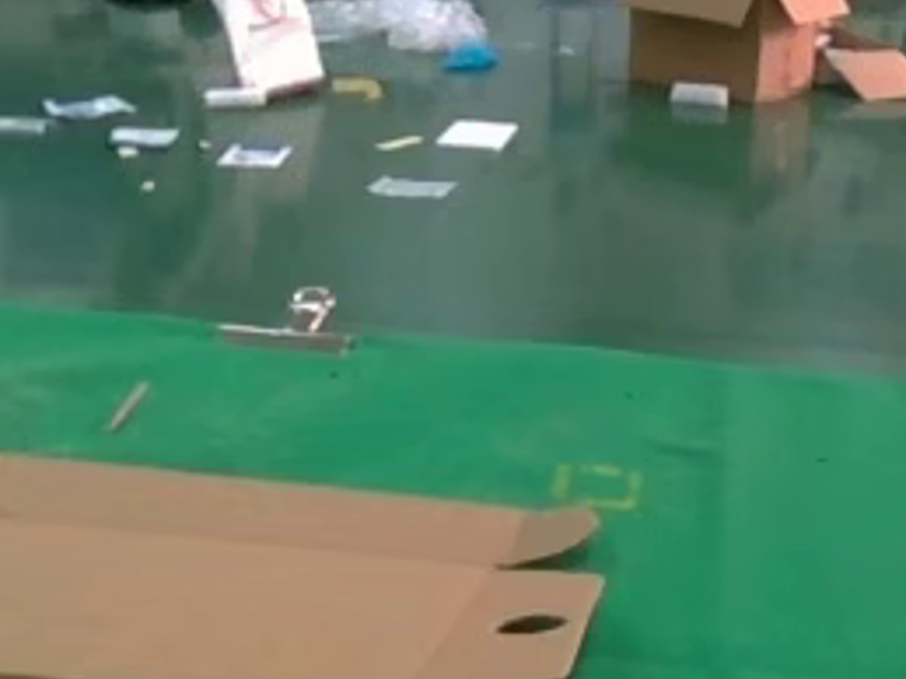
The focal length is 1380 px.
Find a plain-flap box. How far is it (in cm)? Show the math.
Location: (739, 33)
Endpoints: (632, 25), (817, 38)
Size in pixels = √((817 − 632)² + (38 − 25)²) = 185 px
True size ≈ 55.6 cm
Distance = focal length × true size ÷ size in pixels = 1380 × 55.6 ÷ 185 = 414.7 cm
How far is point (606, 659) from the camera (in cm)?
51.1
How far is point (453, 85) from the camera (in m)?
4.050
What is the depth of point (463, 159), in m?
3.492
